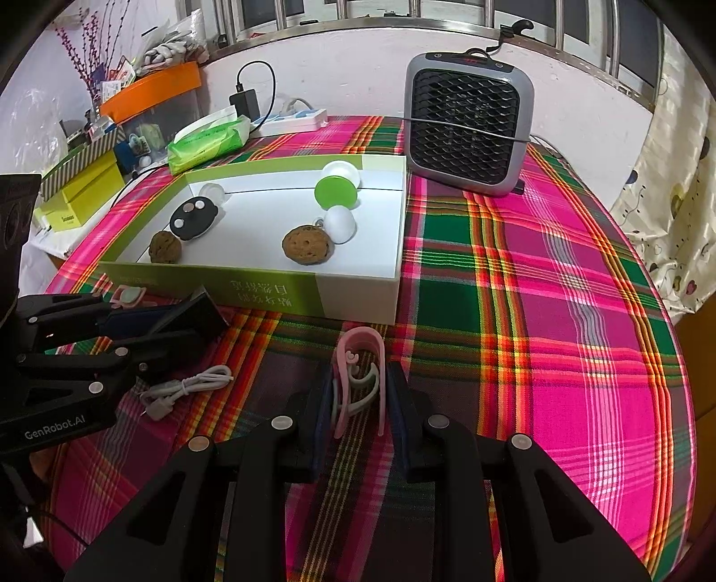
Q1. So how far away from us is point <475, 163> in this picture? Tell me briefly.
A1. Point <475, 163> appears at a camera distance of 8.0 inches.

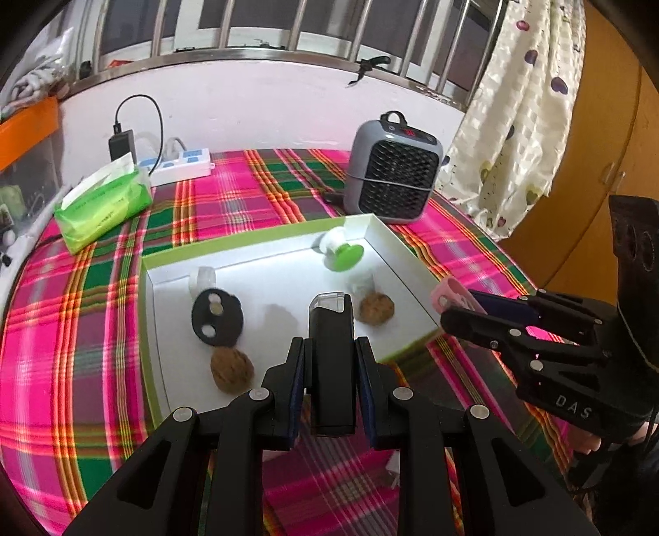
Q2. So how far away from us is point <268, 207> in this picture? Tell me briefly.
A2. Point <268, 207> appears at a camera distance of 12.1 inches.

